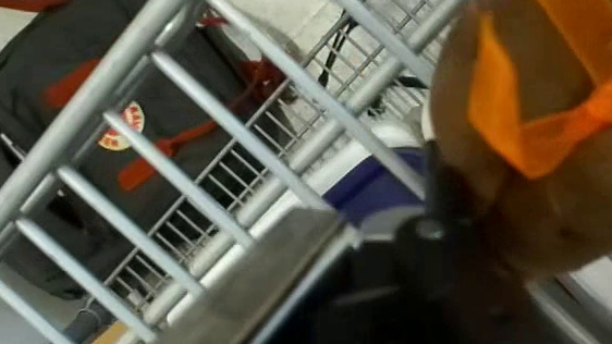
Question: What's the camera's distance to the surface at (49, 267)? Answer in a sentence.
Answer: The surface at (49, 267) sits 38.6 inches from the camera.

Question: The surface at (542, 334) vs the surface at (386, 294): is the first one farther from the camera?
Answer: no

Question: What depth would a depth sensor at the camera report for the surface at (408, 246)? Answer in a sentence.
Answer: Relative to the camera, the surface at (408, 246) sits at a depth of 4.7 inches.

Question: What's the z-distance of the surface at (551, 137) from the camera? Answer in a sentence.
Answer: The surface at (551, 137) has a depth from the camera of 4.9 inches.

Question: How far off is the surface at (196, 135) from whoever took this picture? Answer in a sentence.
Answer: Looking through the camera, the surface at (196, 135) is about 35.8 inches away.

